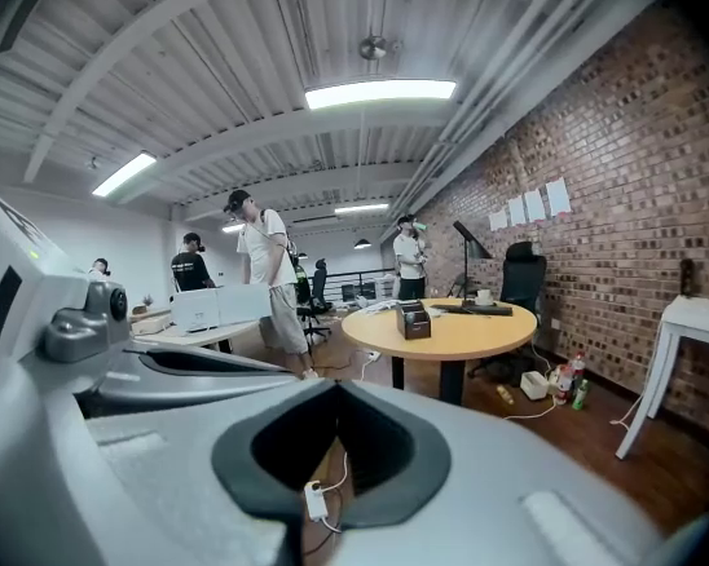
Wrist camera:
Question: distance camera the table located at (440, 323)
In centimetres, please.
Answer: 87.1 cm.

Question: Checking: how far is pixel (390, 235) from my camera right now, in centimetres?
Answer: 524.5 cm.

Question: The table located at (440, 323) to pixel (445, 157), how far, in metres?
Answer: 2.956 m.

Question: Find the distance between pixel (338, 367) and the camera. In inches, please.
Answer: 83.5 in.

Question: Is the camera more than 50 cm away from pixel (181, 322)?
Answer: Yes.

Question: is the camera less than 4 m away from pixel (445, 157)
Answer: Yes.

